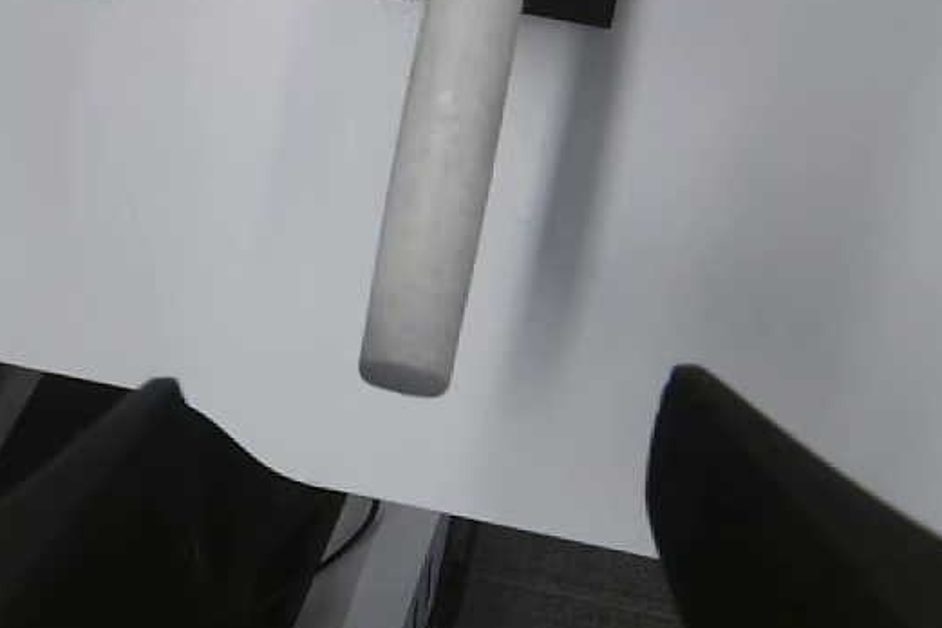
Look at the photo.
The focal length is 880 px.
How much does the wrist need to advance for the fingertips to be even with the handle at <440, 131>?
5.5cm
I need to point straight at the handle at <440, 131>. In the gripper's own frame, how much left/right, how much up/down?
right by 0.4cm and up by 2.8cm
